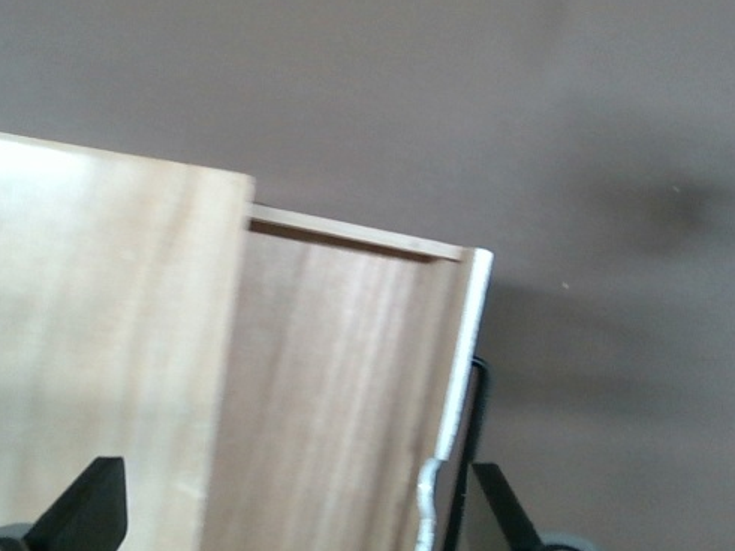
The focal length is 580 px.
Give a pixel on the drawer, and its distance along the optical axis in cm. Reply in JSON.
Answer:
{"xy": [330, 418], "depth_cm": 44.6}

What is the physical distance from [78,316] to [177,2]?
1.109ft

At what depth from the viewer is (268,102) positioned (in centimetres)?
53.5

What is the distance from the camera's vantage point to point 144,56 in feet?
1.688

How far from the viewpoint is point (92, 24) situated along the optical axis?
1.659 feet

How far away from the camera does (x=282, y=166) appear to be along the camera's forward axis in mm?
540

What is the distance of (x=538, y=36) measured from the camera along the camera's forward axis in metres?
0.574

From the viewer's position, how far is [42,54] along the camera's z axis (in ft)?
1.641

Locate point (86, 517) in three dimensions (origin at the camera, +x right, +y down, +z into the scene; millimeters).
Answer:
(-61, 53, 122)

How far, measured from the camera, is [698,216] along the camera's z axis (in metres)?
0.608

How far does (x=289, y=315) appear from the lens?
1.435 feet

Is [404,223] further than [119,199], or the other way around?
[404,223]

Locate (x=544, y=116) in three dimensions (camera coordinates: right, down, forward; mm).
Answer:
(173, -157, 579)

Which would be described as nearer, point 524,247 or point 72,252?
point 72,252

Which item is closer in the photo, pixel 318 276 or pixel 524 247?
pixel 318 276

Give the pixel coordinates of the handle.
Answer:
[458,491]

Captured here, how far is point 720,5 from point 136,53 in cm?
57.6

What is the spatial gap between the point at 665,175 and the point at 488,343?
248 mm

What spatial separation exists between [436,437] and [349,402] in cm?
7.6
